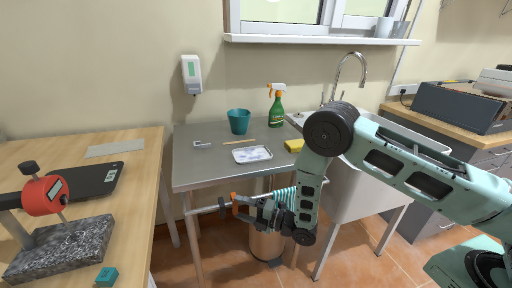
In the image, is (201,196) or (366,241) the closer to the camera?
(201,196)

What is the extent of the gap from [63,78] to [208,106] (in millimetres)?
591

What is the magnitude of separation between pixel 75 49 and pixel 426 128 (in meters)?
1.839

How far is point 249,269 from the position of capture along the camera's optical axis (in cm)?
124.4

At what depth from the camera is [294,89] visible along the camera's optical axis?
1179 mm

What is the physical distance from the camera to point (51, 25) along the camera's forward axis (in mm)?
727

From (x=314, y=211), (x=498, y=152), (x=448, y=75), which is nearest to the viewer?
(x=314, y=211)

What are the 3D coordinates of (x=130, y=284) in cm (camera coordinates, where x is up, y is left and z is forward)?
(-27.5, 24.6, 39.0)

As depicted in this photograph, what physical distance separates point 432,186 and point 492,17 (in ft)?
6.557

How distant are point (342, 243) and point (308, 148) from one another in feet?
4.254

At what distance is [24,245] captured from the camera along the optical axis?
1.299ft

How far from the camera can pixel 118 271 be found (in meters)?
0.410

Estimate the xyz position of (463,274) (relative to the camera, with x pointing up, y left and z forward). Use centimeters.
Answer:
(-24.0, -38.2, 36.6)

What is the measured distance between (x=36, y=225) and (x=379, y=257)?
1709 mm

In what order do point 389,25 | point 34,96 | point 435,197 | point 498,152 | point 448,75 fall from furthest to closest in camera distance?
point 448,75 > point 498,152 > point 389,25 > point 34,96 > point 435,197

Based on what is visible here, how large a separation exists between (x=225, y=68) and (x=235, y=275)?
1197 millimetres

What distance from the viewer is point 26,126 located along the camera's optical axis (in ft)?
2.783

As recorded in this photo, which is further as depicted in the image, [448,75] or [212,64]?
[448,75]

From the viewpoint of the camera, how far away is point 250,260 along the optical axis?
129.2cm

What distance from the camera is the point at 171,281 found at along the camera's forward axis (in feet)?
3.840

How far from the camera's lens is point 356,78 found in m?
1.287

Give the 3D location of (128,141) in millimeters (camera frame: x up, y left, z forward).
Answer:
(11, 549, 858)

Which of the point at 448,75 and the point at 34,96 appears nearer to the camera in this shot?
the point at 34,96
